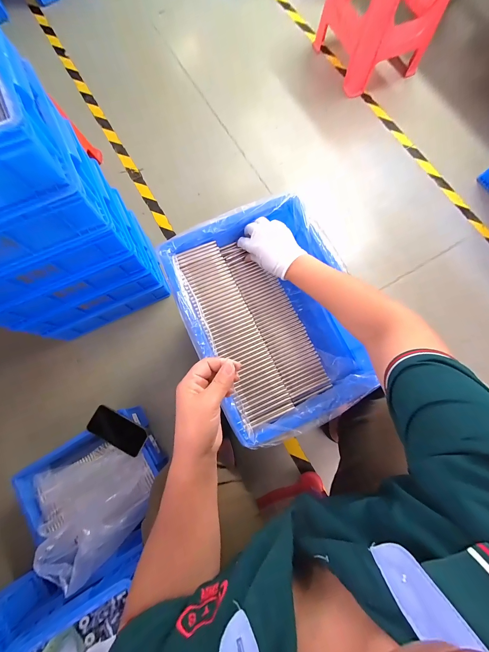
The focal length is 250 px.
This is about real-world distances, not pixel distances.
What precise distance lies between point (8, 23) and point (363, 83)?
5.153ft

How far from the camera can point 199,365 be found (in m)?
0.315

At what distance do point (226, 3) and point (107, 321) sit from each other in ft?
5.445

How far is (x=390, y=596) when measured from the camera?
147mm

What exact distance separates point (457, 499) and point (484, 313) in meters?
1.145

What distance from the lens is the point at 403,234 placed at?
3.606ft

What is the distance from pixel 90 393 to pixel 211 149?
3.335ft

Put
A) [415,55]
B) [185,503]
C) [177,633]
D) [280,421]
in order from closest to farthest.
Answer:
[177,633], [185,503], [280,421], [415,55]

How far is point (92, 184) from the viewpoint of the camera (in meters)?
0.494

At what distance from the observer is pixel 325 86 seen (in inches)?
46.59

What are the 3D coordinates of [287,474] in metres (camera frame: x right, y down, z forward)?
(0.144, 0.492, 0.826)

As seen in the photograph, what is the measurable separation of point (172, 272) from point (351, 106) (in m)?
1.200

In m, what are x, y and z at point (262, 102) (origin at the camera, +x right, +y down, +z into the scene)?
(0.078, -0.962, 1.068)

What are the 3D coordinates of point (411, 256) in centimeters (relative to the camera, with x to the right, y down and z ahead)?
(74.3, -31.0, 110.5)

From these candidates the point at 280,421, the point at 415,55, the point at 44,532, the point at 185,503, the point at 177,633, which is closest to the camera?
the point at 177,633

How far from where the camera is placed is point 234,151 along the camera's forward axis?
0.991 metres

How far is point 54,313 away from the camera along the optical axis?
0.694 meters

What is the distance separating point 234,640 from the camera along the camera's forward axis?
0.146 m

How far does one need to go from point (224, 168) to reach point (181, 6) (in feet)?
3.472

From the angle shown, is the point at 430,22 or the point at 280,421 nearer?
the point at 280,421

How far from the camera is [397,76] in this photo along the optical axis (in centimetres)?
106.0

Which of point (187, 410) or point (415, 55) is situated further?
point (415, 55)
